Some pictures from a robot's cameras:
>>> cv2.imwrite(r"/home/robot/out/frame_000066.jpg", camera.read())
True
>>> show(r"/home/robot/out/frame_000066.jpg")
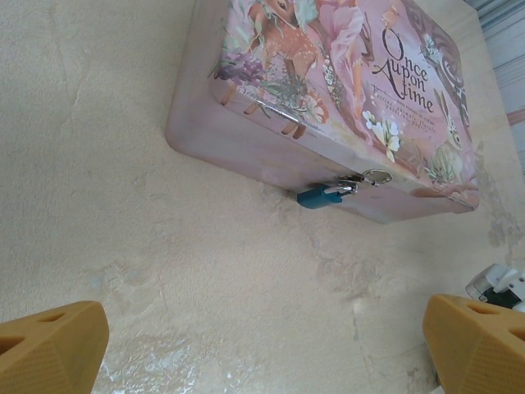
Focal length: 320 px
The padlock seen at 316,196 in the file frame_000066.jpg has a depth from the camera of 9.4 in.
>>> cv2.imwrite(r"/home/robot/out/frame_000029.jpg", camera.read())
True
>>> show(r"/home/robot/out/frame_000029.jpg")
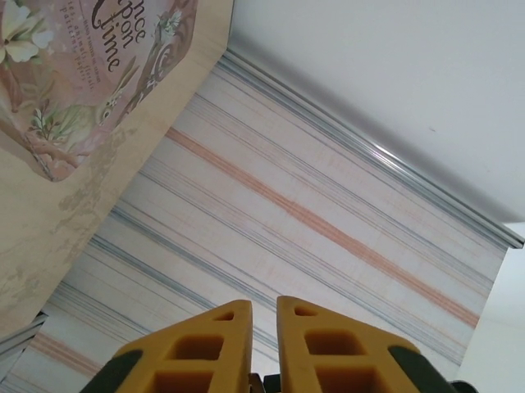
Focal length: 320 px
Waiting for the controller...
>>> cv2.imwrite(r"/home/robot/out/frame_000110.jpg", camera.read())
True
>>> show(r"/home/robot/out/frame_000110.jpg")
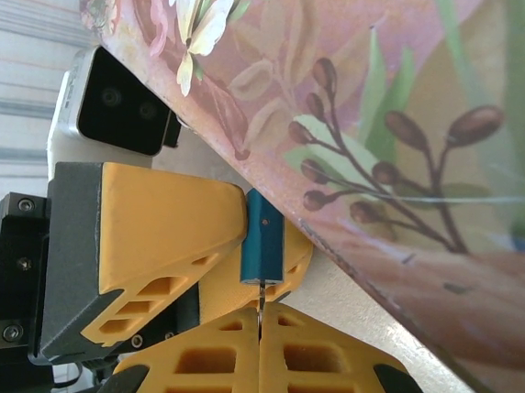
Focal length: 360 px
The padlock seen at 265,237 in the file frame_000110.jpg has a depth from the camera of 3.8 in.
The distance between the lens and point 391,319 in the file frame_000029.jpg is 31.5 in.
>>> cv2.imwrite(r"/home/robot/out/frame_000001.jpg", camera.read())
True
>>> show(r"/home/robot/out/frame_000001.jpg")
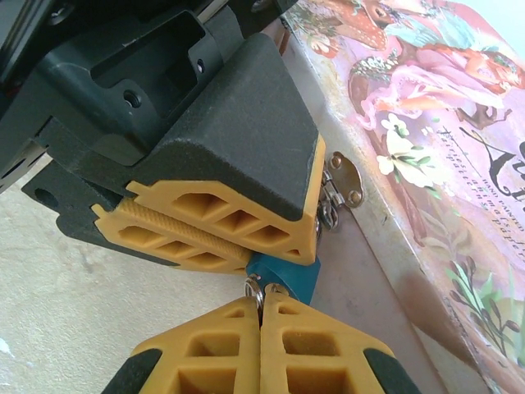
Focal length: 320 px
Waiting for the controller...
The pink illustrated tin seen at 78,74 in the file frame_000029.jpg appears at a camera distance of 7.0 in.
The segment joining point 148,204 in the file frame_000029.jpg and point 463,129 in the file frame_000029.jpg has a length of 28.3 in.
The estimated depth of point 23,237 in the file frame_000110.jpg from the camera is 4.9 in.
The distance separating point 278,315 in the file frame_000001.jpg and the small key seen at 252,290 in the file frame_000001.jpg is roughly 0.7 in.
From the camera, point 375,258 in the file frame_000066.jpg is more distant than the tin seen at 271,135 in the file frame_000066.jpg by 5.0 in.
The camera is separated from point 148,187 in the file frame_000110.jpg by 3.6 in.
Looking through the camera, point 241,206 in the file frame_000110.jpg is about 3.8 in away.
